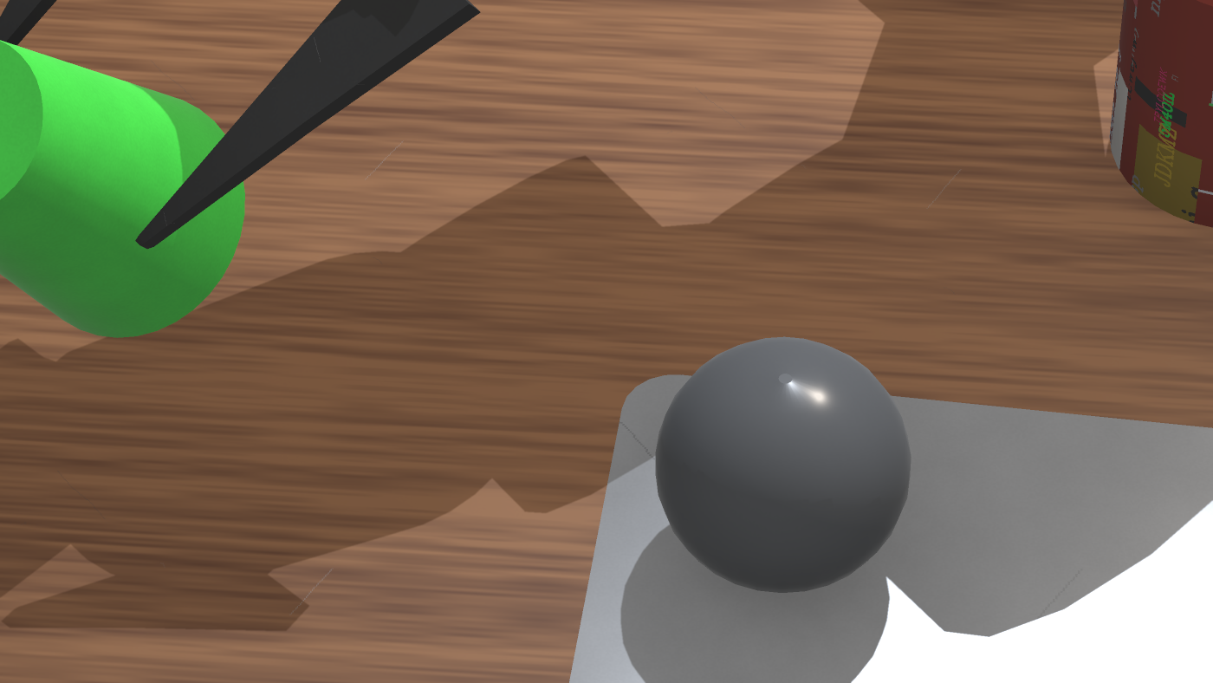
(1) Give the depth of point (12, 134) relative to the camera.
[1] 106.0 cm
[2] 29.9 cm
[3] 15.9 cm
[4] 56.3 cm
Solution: [1] 106.0 cm
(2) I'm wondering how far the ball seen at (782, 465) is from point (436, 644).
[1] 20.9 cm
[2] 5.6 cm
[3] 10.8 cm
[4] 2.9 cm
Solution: [3] 10.8 cm
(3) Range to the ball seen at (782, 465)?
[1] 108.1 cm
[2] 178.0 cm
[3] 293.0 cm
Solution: [1] 108.1 cm
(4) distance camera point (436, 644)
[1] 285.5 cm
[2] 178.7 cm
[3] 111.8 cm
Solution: [3] 111.8 cm
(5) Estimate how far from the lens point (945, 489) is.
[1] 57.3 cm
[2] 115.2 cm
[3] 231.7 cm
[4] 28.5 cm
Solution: [2] 115.2 cm
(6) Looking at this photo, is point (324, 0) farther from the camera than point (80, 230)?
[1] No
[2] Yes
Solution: [2] Yes
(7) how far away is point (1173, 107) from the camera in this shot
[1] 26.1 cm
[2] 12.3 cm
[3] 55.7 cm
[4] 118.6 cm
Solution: [4] 118.6 cm
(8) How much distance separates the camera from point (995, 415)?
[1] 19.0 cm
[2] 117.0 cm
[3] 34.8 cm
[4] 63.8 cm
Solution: [2] 117.0 cm
